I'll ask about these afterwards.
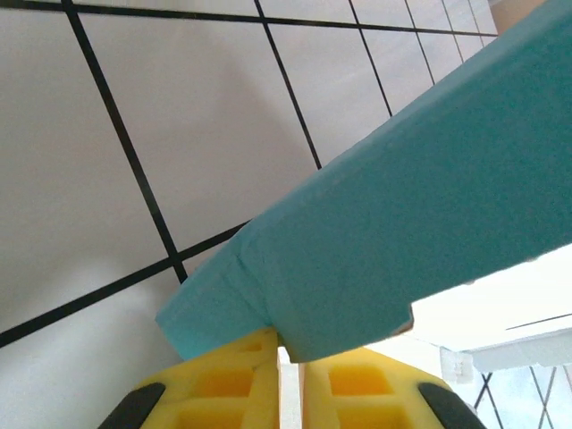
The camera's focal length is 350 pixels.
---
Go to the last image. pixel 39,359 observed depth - 10.4 cm
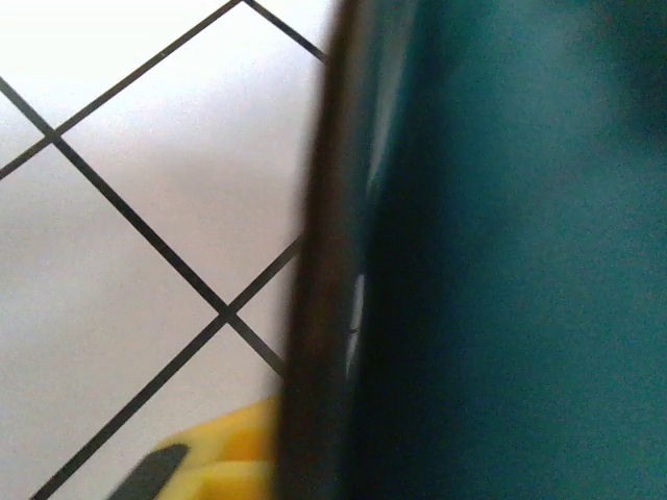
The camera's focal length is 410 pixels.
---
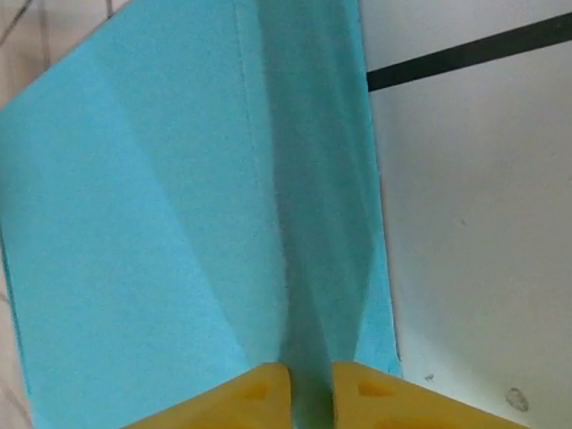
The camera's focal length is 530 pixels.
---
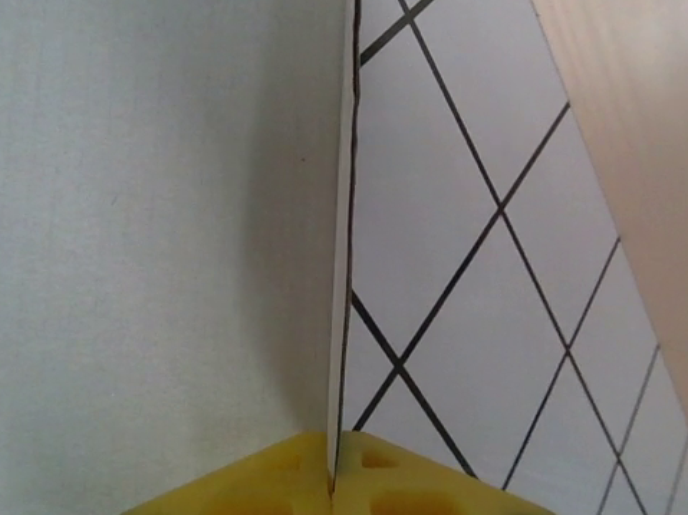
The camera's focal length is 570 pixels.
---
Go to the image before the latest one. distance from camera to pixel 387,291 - 10.6 cm
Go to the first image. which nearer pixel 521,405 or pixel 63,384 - Pixel 63,384
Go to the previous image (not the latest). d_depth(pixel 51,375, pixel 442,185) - 10.8 cm
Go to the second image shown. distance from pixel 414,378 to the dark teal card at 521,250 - 6.1 cm
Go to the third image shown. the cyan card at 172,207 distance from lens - 11.4 cm
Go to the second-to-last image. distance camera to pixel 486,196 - 8.7 cm
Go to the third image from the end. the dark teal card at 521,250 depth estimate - 14.8 cm
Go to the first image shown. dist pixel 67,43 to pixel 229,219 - 8.8 cm
